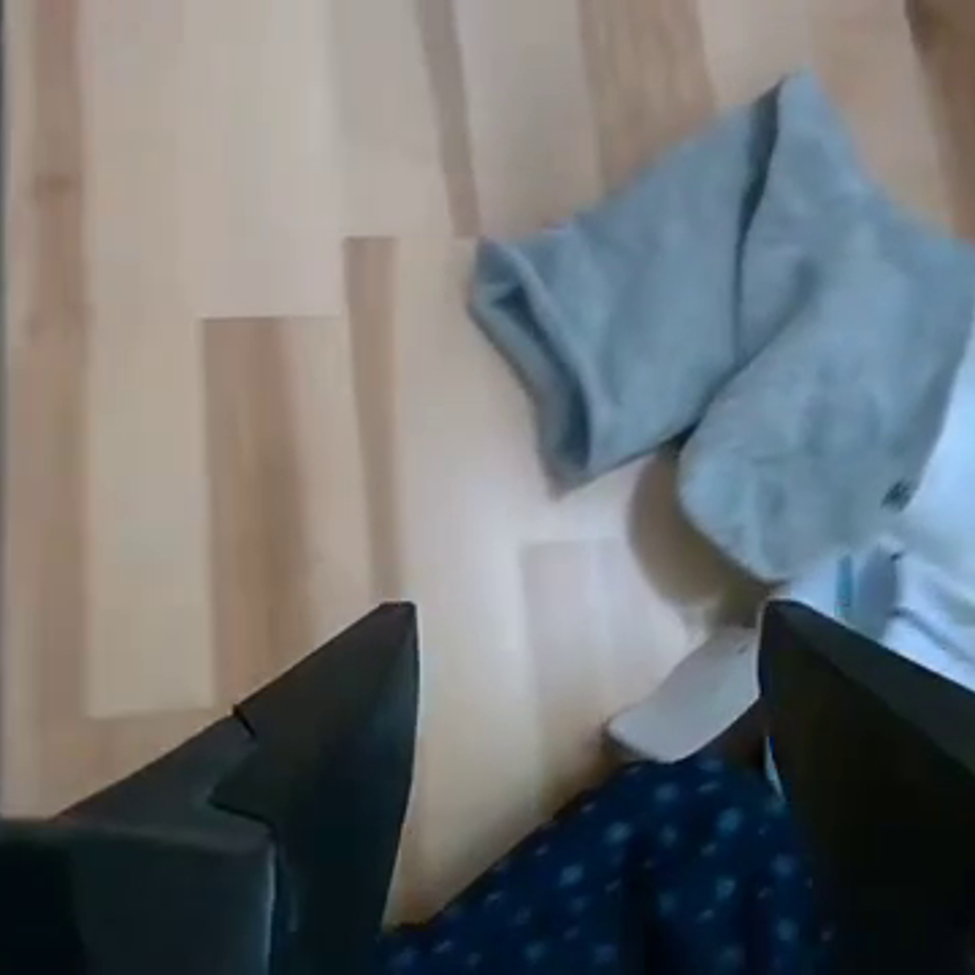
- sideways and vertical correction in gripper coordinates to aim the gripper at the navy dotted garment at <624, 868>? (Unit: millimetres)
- right by 20 mm, then down by 106 mm
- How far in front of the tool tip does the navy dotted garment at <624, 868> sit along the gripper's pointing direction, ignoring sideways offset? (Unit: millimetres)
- 72 mm
